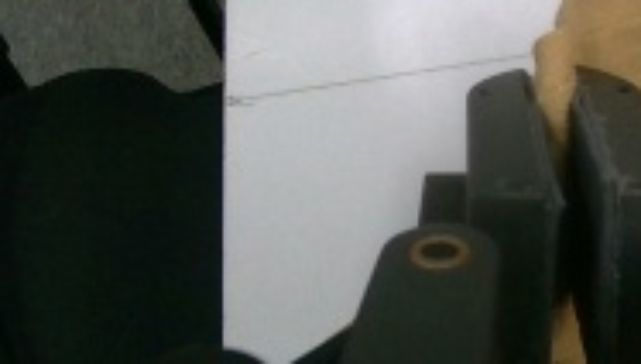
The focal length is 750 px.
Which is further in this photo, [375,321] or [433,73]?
[433,73]

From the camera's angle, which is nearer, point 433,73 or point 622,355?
point 622,355

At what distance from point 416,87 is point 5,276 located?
0.474 feet

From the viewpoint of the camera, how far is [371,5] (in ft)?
0.487

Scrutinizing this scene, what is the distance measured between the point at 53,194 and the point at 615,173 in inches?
7.95

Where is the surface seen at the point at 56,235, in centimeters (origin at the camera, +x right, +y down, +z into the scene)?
(-7.4, 1.4, 23.9)

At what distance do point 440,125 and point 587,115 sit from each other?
0.047 metres

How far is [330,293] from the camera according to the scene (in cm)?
13.1

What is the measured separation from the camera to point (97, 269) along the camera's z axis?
23.4 centimetres

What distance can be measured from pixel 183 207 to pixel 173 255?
0.016m

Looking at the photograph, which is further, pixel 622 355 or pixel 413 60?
pixel 413 60

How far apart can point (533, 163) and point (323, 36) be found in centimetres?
7.4

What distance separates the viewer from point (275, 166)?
0.141 meters

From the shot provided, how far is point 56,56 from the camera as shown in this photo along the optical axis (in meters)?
0.960

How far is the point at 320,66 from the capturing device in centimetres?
14.6

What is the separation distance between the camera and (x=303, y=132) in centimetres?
14.2

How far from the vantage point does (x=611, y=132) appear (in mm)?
86

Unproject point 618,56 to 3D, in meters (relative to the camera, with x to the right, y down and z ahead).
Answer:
(0.053, -0.022, 0.125)

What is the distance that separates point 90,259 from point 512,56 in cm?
14.7

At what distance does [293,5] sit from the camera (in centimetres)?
15.2

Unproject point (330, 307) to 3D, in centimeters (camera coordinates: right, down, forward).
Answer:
(0.2, 2.1, 13.0)
